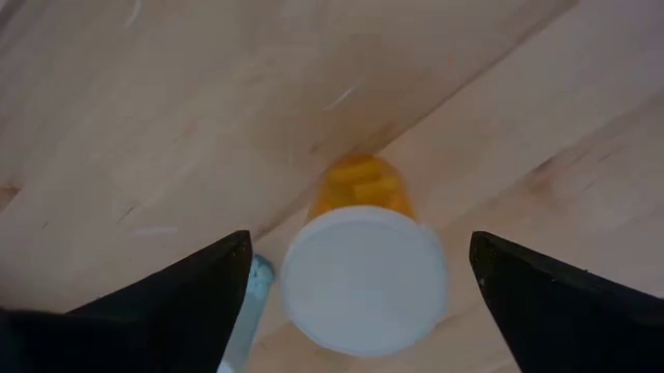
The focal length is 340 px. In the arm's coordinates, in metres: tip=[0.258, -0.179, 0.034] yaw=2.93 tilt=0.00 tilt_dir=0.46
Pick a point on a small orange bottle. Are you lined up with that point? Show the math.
Small orange bottle: pixel (362, 263)
Where the gripper would land: (365, 248)
Error right in the image: about -0.002 m
Error up in the image: about 0.005 m (measured parallel to the ground, though from here the point appears below the landing spot)
Image right, in the arm's axes = (cos(yaw), sin(yaw)) = (cos(2.93), sin(2.93)) = (-0.978, 0.210)
Image up, in the arm's axes = (-sin(yaw), cos(yaw)) = (-0.210, -0.978)
Move = error right * image right + error up * image up = -0.002 * (-0.978, 0.210) + 0.005 * (-0.210, -0.978) = (0.001, -0.005) m
Goal = tip + move = (0.258, -0.179) + (0.001, -0.005) = (0.259, -0.184) m
Length of the move = sqrt(0.001^2 + (-0.005)^2) = 0.005 m
Lined up (within 0.02 m)? 0.005 < 0.02, so yes
